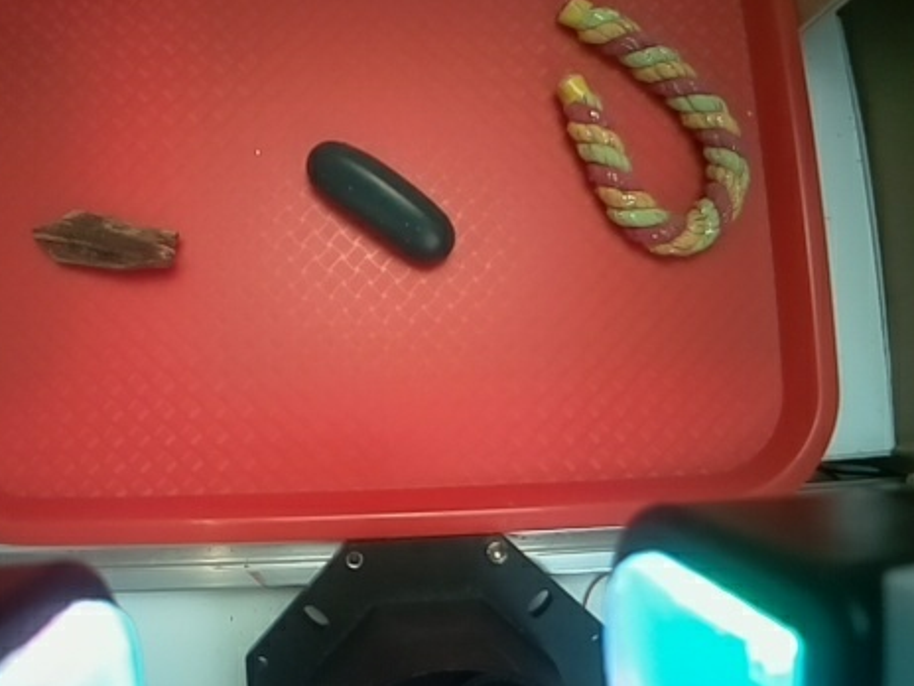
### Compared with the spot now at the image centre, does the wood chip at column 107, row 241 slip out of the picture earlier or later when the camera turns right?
earlier

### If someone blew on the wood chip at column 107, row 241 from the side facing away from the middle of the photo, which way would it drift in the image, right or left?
right

